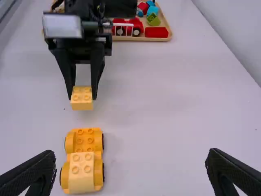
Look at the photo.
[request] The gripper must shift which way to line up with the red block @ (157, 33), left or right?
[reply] It's right for the red block @ (157, 33).
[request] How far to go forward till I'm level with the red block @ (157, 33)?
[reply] Around 433 mm forward.
